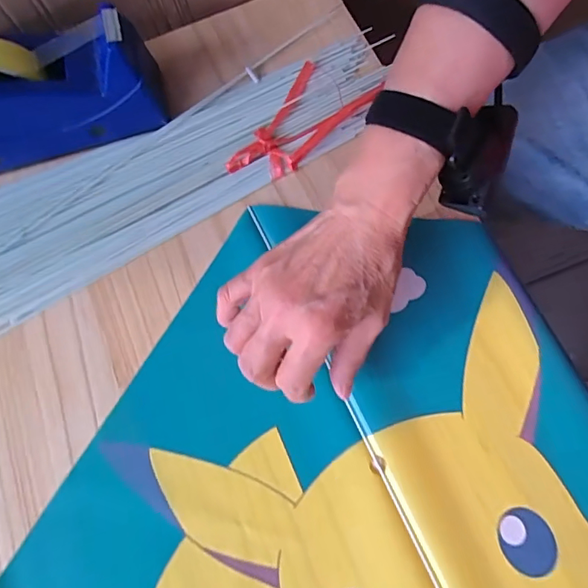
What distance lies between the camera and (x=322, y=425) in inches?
14.00

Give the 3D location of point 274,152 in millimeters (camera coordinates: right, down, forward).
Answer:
(-16, -121, 377)

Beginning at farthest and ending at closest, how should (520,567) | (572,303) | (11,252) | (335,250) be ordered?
1. (572,303)
2. (11,252)
3. (520,567)
4. (335,250)

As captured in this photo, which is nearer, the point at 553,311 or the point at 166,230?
the point at 166,230

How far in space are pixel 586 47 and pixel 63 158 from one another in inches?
18.38

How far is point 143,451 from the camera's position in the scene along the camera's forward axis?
360 millimetres

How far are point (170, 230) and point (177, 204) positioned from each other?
2.1cm

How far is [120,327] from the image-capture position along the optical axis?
14.79 inches

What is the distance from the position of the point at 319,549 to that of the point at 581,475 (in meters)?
0.179

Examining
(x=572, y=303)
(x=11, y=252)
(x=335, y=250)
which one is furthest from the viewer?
(x=572, y=303)

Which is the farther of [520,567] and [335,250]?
[520,567]

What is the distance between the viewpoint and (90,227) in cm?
38.0

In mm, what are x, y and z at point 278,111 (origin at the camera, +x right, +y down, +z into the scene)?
(-14, -160, 384)

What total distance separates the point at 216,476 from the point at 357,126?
28.6 cm

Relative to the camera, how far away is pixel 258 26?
0.418 meters

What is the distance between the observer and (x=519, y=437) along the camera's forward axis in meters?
0.349

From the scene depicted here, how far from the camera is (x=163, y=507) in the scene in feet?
1.168

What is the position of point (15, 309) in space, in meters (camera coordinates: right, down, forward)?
(-0.216, 0.007, 0.376)

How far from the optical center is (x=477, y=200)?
28.7cm

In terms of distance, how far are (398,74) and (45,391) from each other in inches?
13.18

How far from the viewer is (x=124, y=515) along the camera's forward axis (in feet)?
1.174

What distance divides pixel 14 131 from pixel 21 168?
0.055 metres

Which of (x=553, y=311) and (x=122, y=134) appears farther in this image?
(x=553, y=311)
